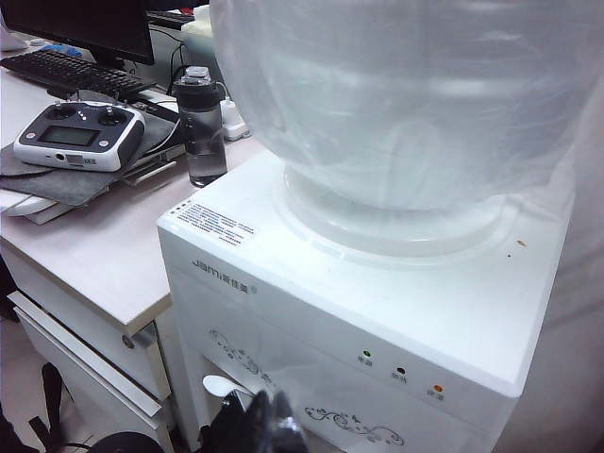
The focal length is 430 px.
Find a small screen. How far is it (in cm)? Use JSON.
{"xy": [78, 135], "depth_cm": 69.6}
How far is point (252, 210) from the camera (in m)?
0.370
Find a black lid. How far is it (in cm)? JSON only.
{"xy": [197, 95], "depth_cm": 69.6}
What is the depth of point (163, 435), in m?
0.692
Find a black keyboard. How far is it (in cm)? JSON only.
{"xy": [67, 69], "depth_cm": 104.2}
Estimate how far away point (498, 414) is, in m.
0.253
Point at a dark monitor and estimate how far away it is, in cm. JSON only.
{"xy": [81, 23], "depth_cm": 95.0}
